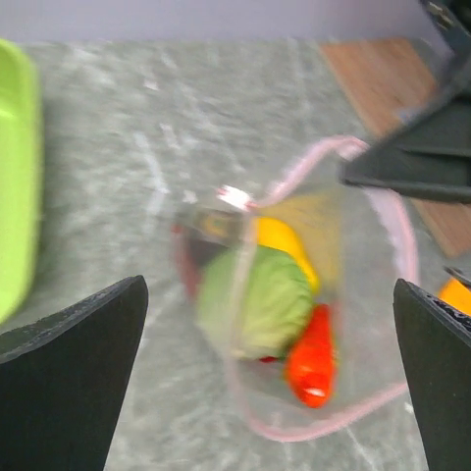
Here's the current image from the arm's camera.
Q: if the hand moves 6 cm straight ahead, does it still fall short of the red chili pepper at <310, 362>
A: No.
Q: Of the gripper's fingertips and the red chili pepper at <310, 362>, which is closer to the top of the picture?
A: The gripper's fingertips.
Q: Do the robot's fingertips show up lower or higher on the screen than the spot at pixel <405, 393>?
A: Higher.
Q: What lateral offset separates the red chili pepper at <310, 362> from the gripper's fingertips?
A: Right by 2.2 cm.
